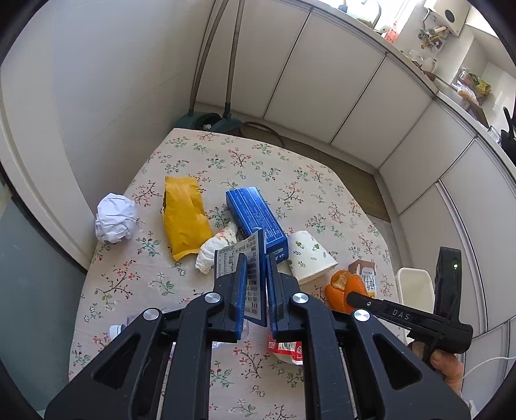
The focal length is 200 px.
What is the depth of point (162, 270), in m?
0.253
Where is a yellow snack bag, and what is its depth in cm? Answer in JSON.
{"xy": [187, 228], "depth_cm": 28.1}
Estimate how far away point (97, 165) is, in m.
0.342
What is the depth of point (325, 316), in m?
0.063
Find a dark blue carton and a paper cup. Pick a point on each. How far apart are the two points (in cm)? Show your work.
Dark blue carton: pixel (250, 210), depth ≈ 31.2 cm
Paper cup: pixel (309, 260), depth ≈ 30.4 cm
Difference across the image ≈ 12.2 cm
Depth difference = 31.2 − 30.4 = 0.8 cm
Straight-line distance = √(difference across the image² + depth difference²) = √(12.2² + 0.8²) = 12.2 cm
